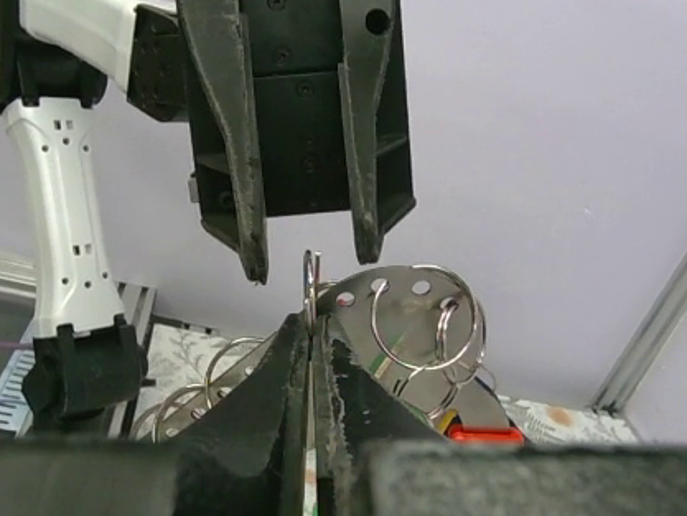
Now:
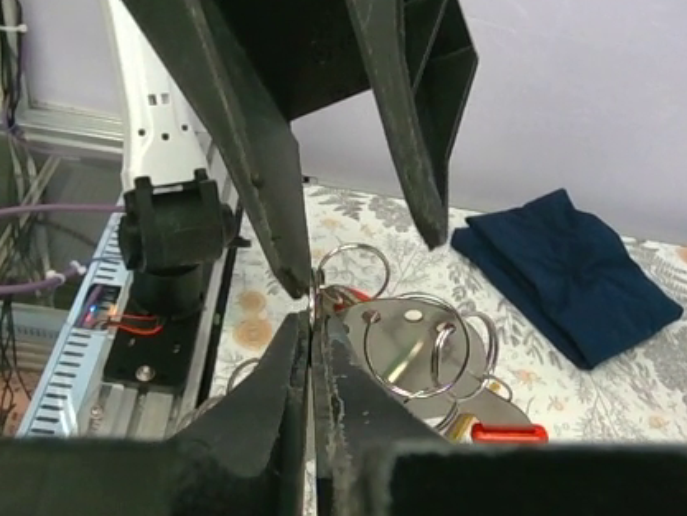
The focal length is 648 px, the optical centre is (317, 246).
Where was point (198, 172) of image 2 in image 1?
[117, 317]
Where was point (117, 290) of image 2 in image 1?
[12, 434]
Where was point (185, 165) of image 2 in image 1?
[104, 311]
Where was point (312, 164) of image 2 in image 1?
[217, 316]
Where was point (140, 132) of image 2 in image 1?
[64, 281]
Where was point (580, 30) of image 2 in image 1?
[457, 211]
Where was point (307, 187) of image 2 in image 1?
[210, 337]
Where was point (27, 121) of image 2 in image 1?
out of view
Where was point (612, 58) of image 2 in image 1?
[483, 236]
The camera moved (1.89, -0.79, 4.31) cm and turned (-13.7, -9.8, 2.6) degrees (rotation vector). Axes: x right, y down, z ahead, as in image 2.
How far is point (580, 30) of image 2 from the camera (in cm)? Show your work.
Match in image 1: (457, 211)
Lens distortion: small
With the camera's turn undone = (457, 211) rotated by (13.7, 9.8, -2.6) degrees = (583, 34)
Disparity in y = 34 - 30 = 4 px, too small to triangulate
Estimated depth ≈ 73.4 cm
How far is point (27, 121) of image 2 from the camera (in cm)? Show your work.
Match in image 1: out of view, so can't triangulate
Estimated depth ≈ 79.9 cm
